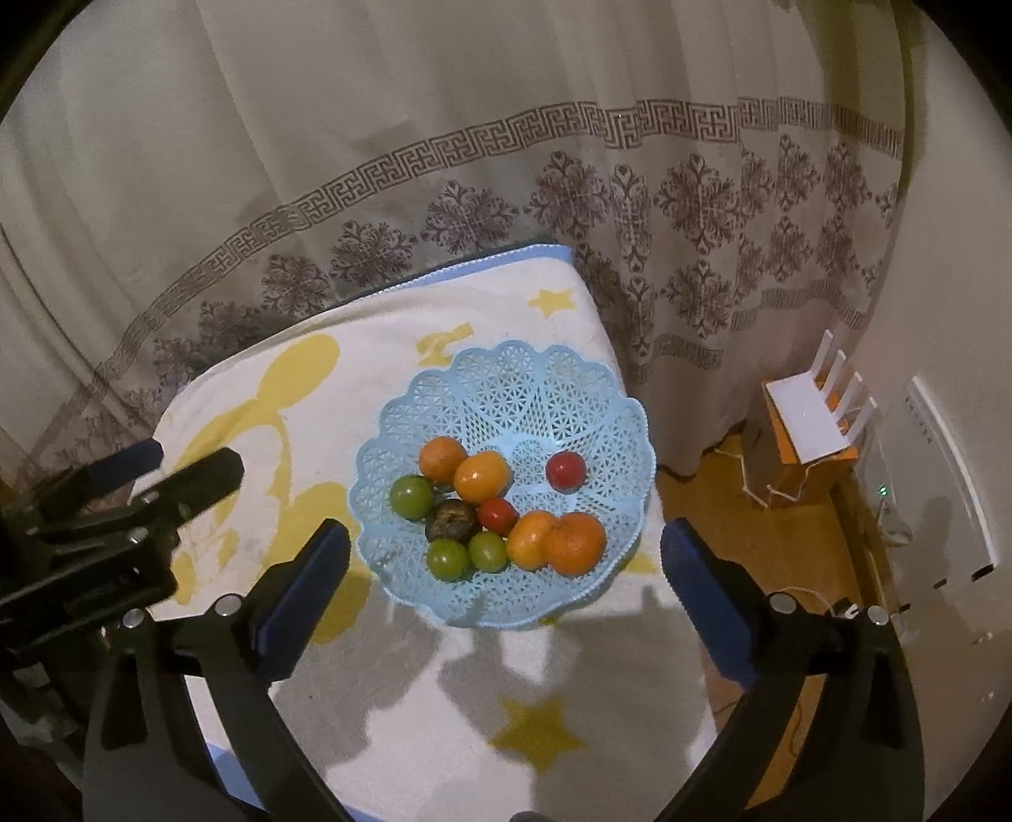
Prompt: What's the spatial distance between the patterned cloth at (585, 717) and the light blue lattice basket at (525, 403), in centimeters? Format: JSON
Response: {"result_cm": 24.5}

Prompt: Measured side to side, is the red tomato at (567, 469) larger than 6 cm? Format: JSON
Response: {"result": false}

Prompt: Which sits in front relative to the camera, the red tomato at (567, 469) or the patterned cloth at (585, 717)? Format: JSON
Response: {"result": "patterned cloth"}

Prompt: How far away does the light blue lattice basket sit from the point where this was shot, in centimeters? Format: JSON
Response: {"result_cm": 32.4}

